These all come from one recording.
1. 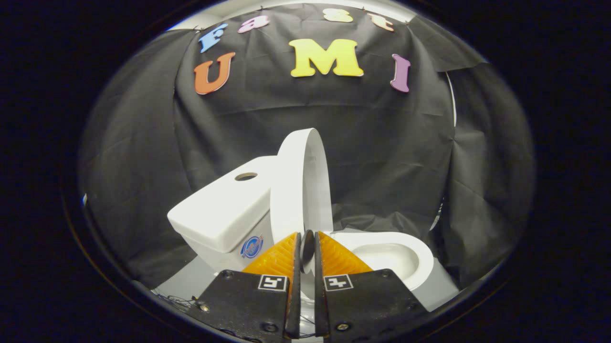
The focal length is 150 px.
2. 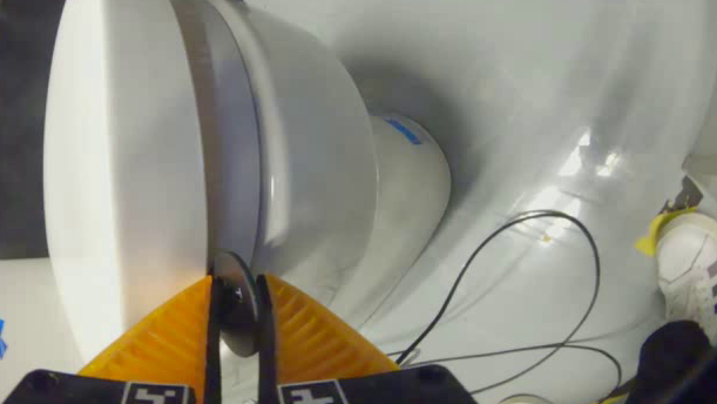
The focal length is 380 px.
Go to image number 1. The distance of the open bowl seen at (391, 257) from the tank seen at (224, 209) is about 56.7 centimetres.
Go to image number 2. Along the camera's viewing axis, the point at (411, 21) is 54.6 centimetres out.
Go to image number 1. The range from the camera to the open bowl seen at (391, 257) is 42.1 centimetres.
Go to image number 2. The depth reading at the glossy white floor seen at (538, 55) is 43.5 centimetres.
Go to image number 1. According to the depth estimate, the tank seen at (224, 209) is 17.0 centimetres from the camera.
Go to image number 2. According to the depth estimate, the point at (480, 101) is 49.9 centimetres from the camera.
